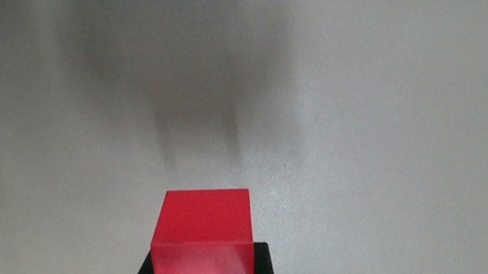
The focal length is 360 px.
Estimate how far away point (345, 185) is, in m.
0.242
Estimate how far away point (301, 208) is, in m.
0.246
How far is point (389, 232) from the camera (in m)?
0.249
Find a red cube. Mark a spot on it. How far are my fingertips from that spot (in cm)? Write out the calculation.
Where the fingertips would meet: at (210, 261), depth ≈ 16.4 cm
Red cube: at (201, 244), depth ≈ 12.6 cm
Ahead = object depth − fingertip depth = 12.6 − 16.4 = -3.8 cm
Right of the fingertips ≈ -0.1 cm
Down from the fingertips ≈ -2.0 cm
Straight-line distance = √(ahead² + right² + down²) = √((-3.8)² + (-0.1)² + (-2.0)²) = 4.3 cm
